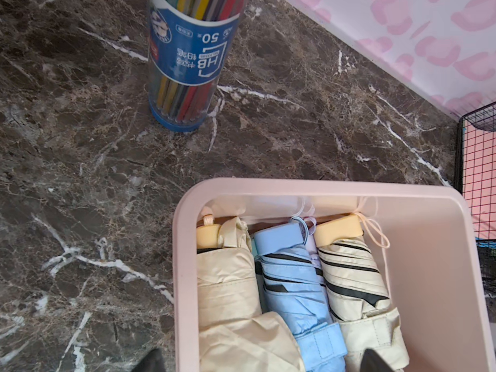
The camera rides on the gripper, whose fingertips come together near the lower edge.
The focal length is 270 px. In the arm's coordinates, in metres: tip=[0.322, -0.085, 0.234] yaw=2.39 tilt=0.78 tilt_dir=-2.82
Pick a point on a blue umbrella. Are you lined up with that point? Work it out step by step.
Blue umbrella: pixel (298, 291)
Going straight down, the gripper lands at: (175, 300)
Offset right in the image ≈ 0.102 m
Offset up in the image ≈ 0.011 m
Image right, in the arm's axes = (cos(yaw), sin(yaw)) = (cos(2.39), sin(2.39)) = (-0.731, 0.683)
Image up, in the arm's axes = (-sin(yaw), cos(yaw)) = (-0.683, -0.731)
Move = offset right · image right + offset up · image up = 0.102 · (-0.731, 0.683) + 0.011 · (-0.683, -0.731) = (-0.082, 0.062) m
Target = tip + move = (0.322, -0.085) + (-0.082, 0.062) = (0.240, -0.023) m
Length of the move = √((-0.082)² + 0.062²) = 0.103 m
Lined up (within 0.02 m)? 0.103 ≥ 0.02, so no
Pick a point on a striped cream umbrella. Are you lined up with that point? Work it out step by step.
Striped cream umbrella: pixel (356, 279)
Going straight down, the gripper lands at: (175, 300)
Offset right in the image ≈ 0.170 m
Offset up in the image ≈ 0.020 m
Image right, in the arm's axes = (cos(yaw), sin(yaw)) = (cos(2.39), sin(2.39)) = (-0.731, 0.683)
Image up, in the arm's axes = (-sin(yaw), cos(yaw)) = (-0.683, -0.731)
Move = offset right · image right + offset up · image up = 0.170 · (-0.731, 0.683) + 0.020 · (-0.683, -0.731) = (-0.138, 0.101) m
Target = tip + move = (0.322, -0.085) + (-0.138, 0.101) = (0.184, 0.016) m
Length of the move = √((-0.138)² + 0.101²) = 0.171 m
Lined up (within 0.02 m)? 0.171 ≥ 0.02, so no
